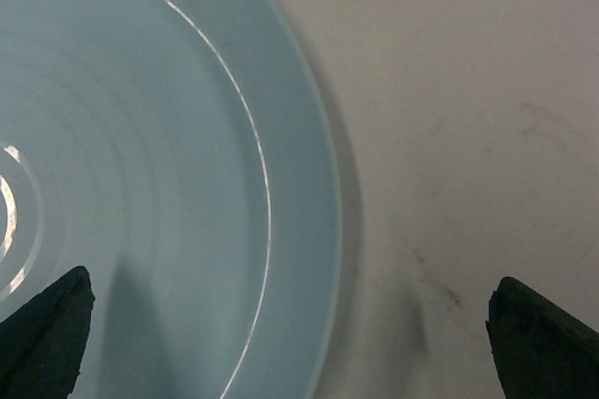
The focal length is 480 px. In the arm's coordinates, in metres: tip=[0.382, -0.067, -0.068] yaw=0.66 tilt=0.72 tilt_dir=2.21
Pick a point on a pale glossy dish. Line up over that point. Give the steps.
Pale glossy dish: pixel (71, 140)
Where the gripper would land: (282, 282)
Gap right in the picture ~ -0.052 m
Gap up in the picture ~ 0.034 m
Picture right, in the arm's axes = (cos(yaw), sin(yaw)) = (cos(0.66), sin(0.66)) = (0.790, 0.613)
Picture up, in the arm's axes = (-sin(yaw), cos(yaw)) = (-0.613, 0.790)
Move = gap right * picture right + gap up * picture up = -0.052 * (0.790, 0.613) + 0.034 * (-0.613, 0.790) = (-0.062, -0.005) m
New position = tip + move = (0.382, -0.067) + (-0.062, -0.005) = (0.320, -0.072) m
Length of the move = sqrt((-0.062)**2 + (-0.005)**2) = 0.062 m
Already lined up (within 0.02 m)? 0.062 >= 0.02, so no
